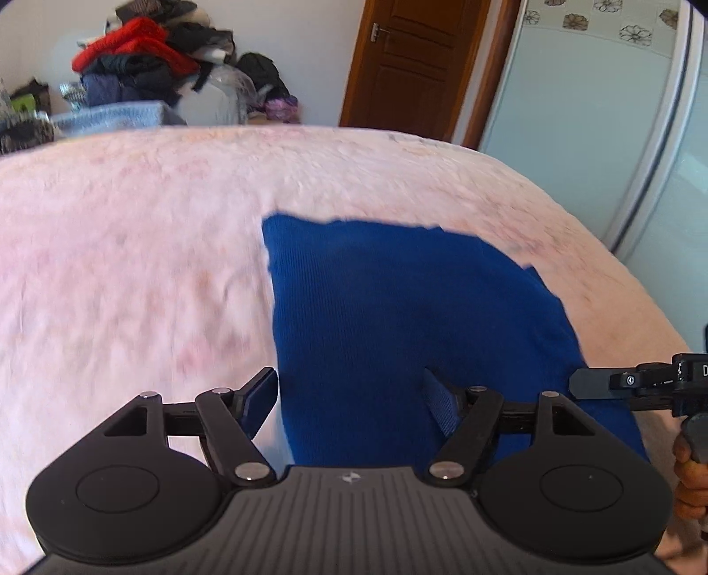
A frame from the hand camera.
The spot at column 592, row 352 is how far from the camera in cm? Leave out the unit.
23.7
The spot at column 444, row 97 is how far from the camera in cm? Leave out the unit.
200.8
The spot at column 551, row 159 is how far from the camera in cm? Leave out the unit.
86.5
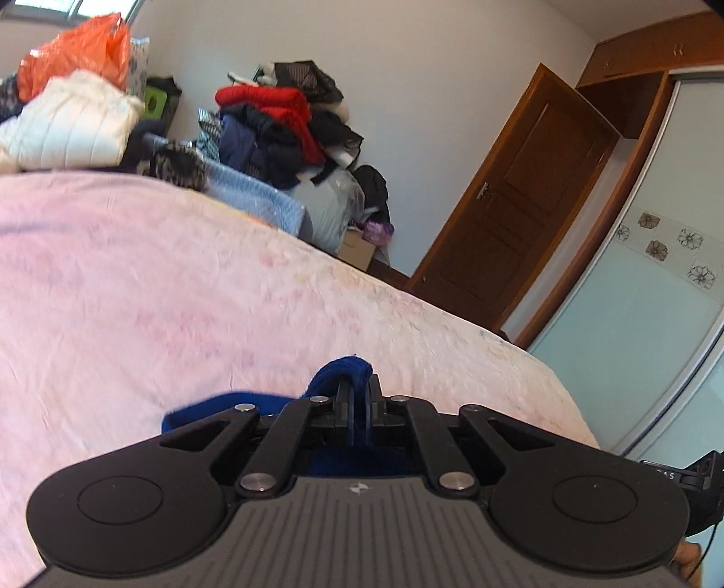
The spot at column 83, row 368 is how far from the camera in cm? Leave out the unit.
21.8
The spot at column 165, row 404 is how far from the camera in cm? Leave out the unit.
24.7
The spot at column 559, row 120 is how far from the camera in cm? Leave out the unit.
186.9
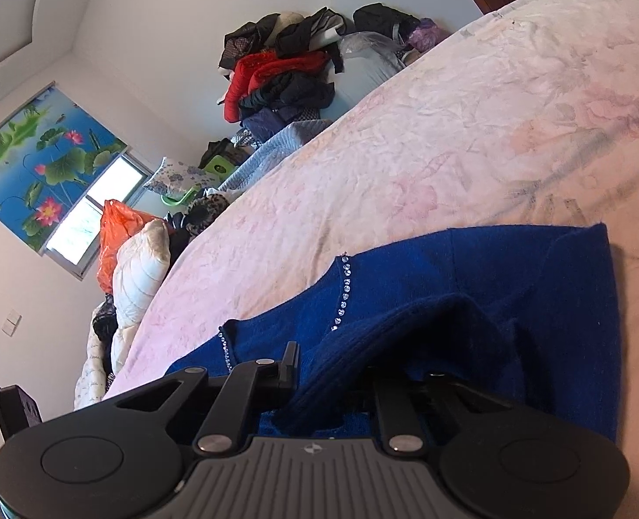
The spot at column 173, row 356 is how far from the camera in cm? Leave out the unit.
45.2
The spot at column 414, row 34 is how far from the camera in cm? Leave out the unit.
138.4
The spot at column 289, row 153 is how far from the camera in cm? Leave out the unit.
85.7
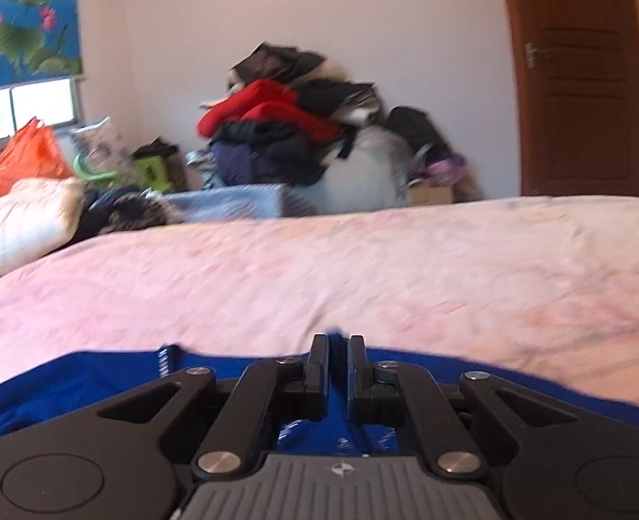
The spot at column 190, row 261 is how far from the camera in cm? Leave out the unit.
59.8
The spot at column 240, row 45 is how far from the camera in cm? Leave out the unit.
225.1
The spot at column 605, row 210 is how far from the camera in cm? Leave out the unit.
50.2
